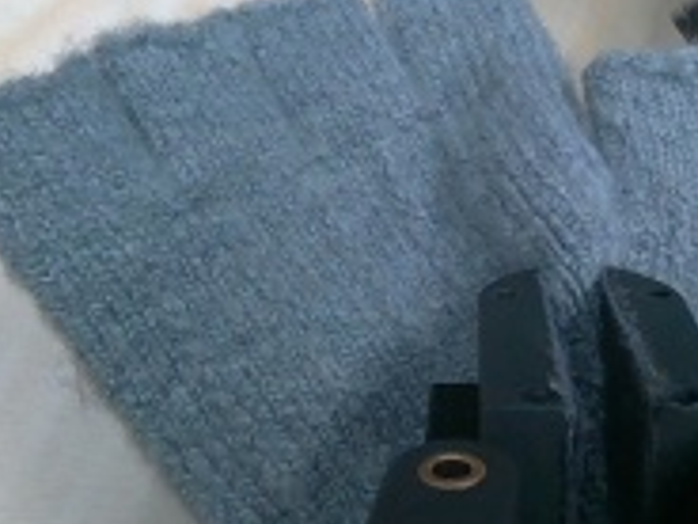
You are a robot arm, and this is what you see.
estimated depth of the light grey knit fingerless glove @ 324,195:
12 centimetres
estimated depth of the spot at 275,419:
10 centimetres
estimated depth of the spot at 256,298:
11 centimetres
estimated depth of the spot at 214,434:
10 centimetres
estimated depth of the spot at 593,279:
11 centimetres
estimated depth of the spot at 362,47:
13 centimetres
